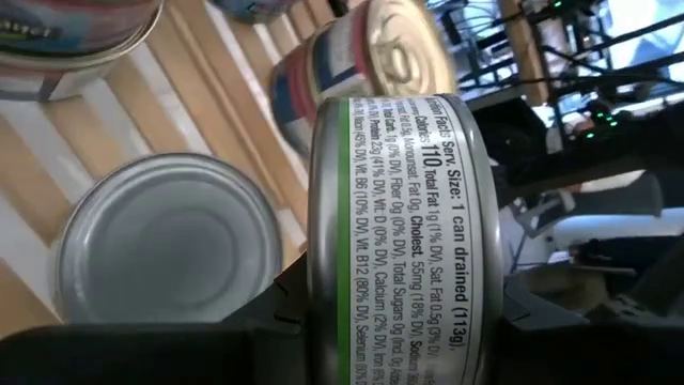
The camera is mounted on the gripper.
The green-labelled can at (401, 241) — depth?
Looks like 2.2 in.
